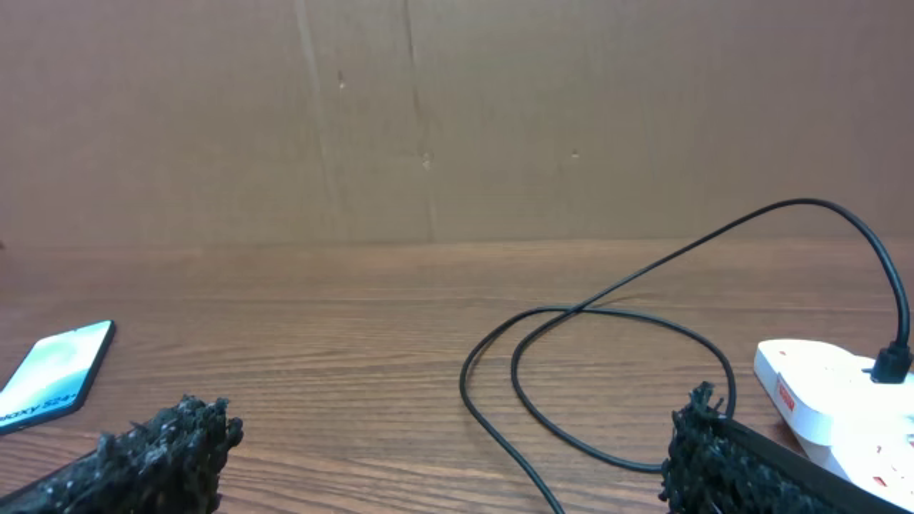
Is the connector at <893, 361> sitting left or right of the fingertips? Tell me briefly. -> Hmm, right.
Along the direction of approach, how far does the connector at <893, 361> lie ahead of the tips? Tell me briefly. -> Roughly 13.8 cm ahead of the tips.
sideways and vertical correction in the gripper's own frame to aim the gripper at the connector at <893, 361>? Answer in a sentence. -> It's 24.5 cm right and 8.9 cm down.
